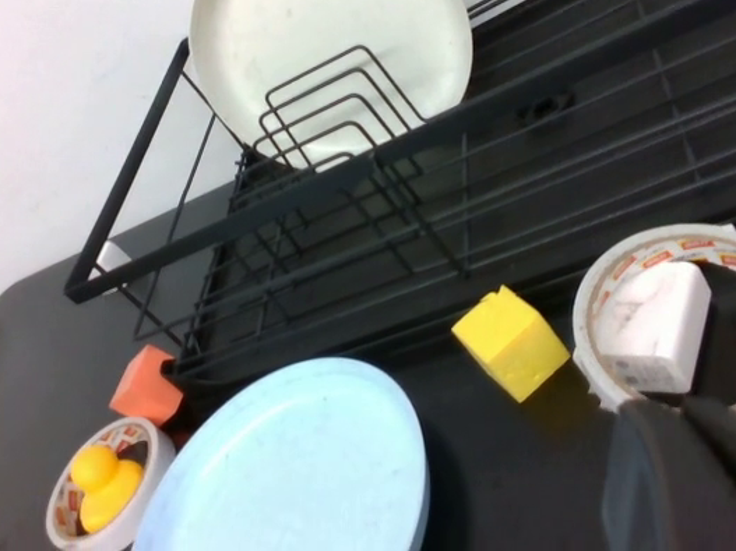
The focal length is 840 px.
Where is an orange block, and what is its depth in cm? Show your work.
Location: (145, 394)
Edges: (138, 416), (167, 354)
Size in pixels = √((167 - 138)² + (416 - 354)²) = 68 px
Real size ≈ 4.5 cm
Distance = focal length · real size / size in pixels = 840 · 4.5 / 68 = 55.6 cm
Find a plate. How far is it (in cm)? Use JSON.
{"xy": [309, 461], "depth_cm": 48.1}
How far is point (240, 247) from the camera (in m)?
0.672
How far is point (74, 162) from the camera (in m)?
0.844
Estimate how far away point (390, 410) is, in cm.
46.5
